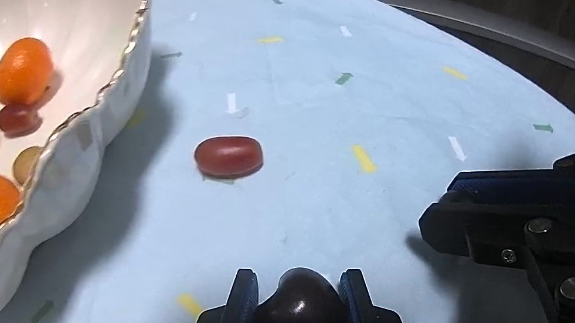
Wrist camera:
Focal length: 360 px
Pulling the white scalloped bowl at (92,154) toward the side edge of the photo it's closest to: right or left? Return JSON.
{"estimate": "left"}
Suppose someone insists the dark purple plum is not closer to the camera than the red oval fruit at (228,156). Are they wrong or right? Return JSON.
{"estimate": "wrong"}
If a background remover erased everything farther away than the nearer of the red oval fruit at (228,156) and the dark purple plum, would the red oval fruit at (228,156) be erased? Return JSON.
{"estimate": "yes"}
